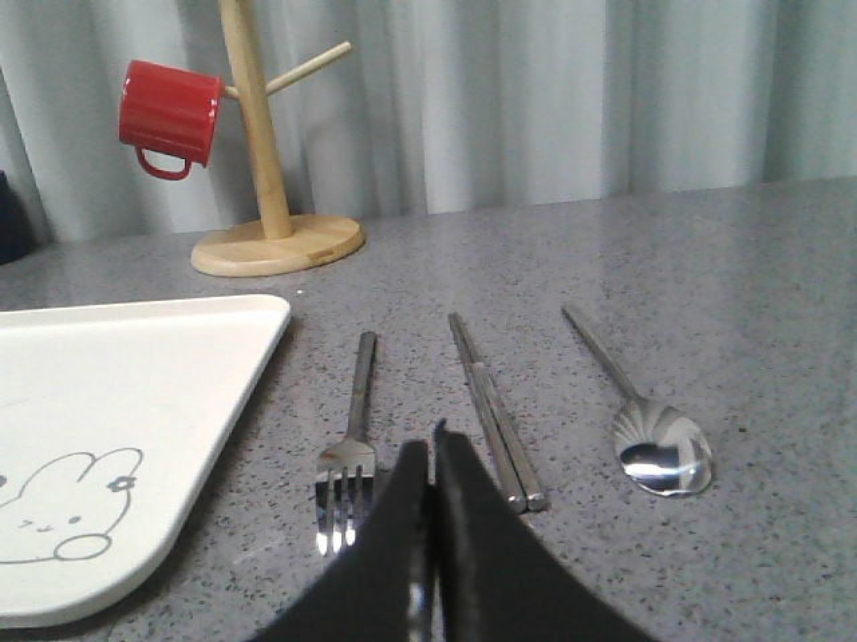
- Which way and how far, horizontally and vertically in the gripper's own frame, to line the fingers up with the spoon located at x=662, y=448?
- To center the spoon located at x=662, y=448 on the tool axis, the gripper moves 9.1 cm to the right and 7.5 cm down.
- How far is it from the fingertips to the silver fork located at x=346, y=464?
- The separation between the fingertips and the silver fork located at x=346, y=464 measures 15.4 cm.
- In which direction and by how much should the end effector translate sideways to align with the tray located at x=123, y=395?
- Lining my fingers up with the tray located at x=123, y=395 takes a sideways move of 16.6 cm to the left.
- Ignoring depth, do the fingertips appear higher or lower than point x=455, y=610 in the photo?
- In the photo, the fingertips appear higher than point x=455, y=610.
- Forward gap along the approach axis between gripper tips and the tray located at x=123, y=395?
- The fingertips would draw even with the tray located at x=123, y=395 after a forward move of 21.8 cm.
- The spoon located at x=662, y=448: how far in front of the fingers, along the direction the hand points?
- The forward distance from the fingertips along the gripper's axis to the spoon located at x=662, y=448 is 13.0 cm.
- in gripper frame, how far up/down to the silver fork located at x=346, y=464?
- In the gripper's frame, the vertical correction needed to align with the silver fork located at x=346, y=464 is 8.1 cm down.
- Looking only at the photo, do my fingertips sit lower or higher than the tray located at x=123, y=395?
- The fingertips are lower in the photo.
